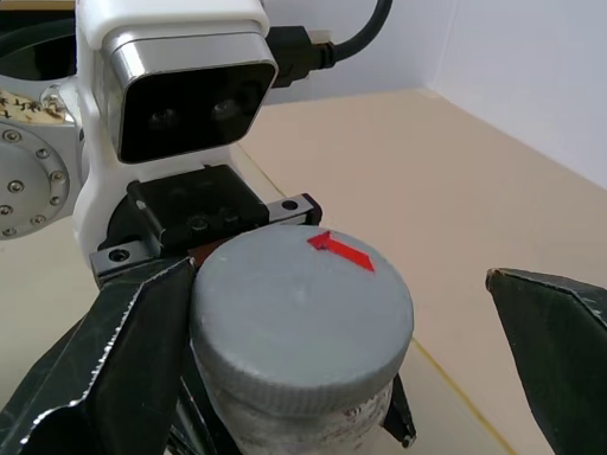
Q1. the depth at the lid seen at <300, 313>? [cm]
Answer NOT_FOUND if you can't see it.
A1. About 9.2 cm.

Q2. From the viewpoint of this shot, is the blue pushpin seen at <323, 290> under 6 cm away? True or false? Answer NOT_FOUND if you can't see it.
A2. NOT_FOUND

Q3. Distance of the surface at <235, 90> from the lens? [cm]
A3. About 12.6 cm.

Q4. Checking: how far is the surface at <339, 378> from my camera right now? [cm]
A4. About 8.2 cm.

